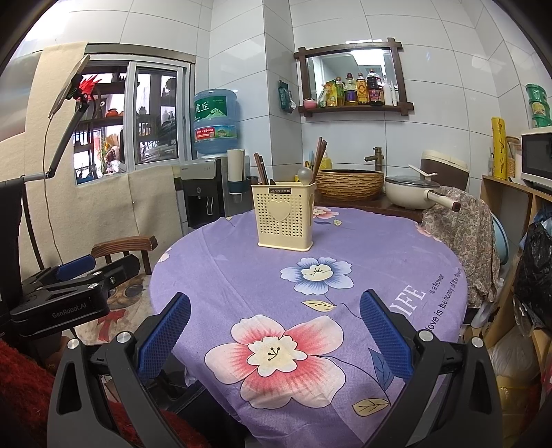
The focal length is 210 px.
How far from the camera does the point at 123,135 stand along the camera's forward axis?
0.846m

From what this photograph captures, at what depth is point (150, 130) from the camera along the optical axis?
1.049 meters

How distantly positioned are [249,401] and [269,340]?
87 millimetres

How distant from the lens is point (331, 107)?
3.744ft

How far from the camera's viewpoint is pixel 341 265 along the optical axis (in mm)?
414

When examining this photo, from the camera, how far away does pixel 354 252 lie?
46.3 centimetres

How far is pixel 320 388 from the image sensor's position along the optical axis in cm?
16.9

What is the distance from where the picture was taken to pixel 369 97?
0.992 metres

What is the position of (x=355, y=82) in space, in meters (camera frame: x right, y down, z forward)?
(0.502, -0.946, 1.018)

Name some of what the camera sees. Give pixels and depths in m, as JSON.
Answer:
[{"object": "table", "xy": [372, 247], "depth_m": 0.473}, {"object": "utensils", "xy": [317, 160], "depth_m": 0.471}, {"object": "holder", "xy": [283, 216], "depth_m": 0.485}]

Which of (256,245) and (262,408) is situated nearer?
(262,408)

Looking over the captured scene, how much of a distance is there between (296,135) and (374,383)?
4.738 feet

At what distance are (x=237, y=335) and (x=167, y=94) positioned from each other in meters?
1.467

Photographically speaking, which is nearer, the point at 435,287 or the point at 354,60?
the point at 435,287

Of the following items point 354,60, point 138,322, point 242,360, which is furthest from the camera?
point 354,60

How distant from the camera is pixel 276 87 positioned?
106.2 centimetres

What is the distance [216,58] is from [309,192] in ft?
4.618

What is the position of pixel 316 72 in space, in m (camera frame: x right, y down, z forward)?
(0.292, -1.139, 1.170)
